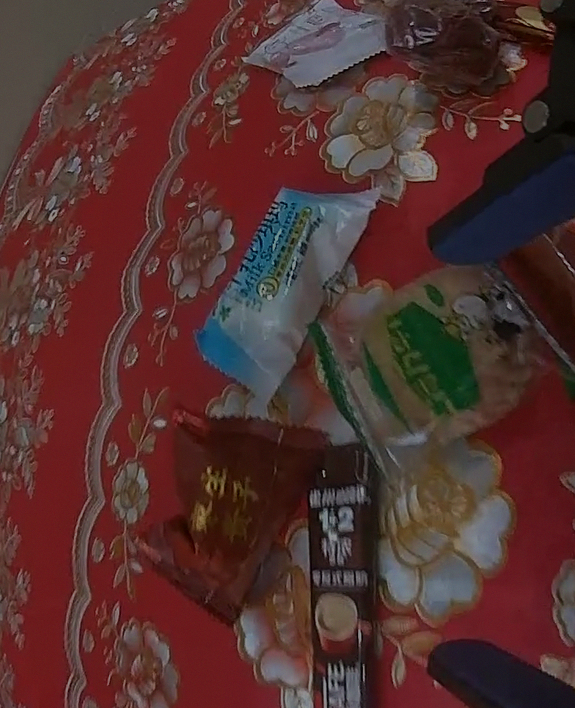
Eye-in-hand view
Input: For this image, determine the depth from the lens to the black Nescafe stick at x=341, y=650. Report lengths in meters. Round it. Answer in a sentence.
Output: From the viewpoint of this photo, the black Nescafe stick at x=341, y=650 is 0.13 m away.
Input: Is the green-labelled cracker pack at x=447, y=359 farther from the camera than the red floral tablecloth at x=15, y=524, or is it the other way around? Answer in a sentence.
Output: From the camera's viewpoint, the farther of the green-labelled cracker pack at x=447, y=359 and the red floral tablecloth at x=15, y=524 is the red floral tablecloth.
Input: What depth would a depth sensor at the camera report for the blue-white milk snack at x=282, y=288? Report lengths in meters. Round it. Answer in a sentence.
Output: From where the picture was taken, the blue-white milk snack at x=282, y=288 is about 0.17 m away.
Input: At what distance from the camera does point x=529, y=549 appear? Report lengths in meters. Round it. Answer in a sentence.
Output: Point x=529, y=549 is at a depth of 0.12 m.
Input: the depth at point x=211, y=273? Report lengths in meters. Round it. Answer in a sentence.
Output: From where the picture was taken, point x=211, y=273 is about 0.22 m away.
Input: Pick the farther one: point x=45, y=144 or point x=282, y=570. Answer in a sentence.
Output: Out of point x=45, y=144 and point x=282, y=570, the one further from the camera is point x=45, y=144.
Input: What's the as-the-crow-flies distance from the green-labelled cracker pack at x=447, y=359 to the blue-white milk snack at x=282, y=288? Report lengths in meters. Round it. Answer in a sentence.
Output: The distance from the green-labelled cracker pack at x=447, y=359 to the blue-white milk snack at x=282, y=288 is 0.07 m.
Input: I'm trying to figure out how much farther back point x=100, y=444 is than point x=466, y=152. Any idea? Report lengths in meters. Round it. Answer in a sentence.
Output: How much farther point x=100, y=444 is than point x=466, y=152 from the camera: 0.06 m.
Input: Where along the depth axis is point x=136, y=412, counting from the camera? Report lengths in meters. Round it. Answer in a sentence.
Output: The range from the camera to point x=136, y=412 is 0.22 m.
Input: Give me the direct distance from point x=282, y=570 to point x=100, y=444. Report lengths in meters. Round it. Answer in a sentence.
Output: The distance separating point x=282, y=570 and point x=100, y=444 is roughly 0.12 m.
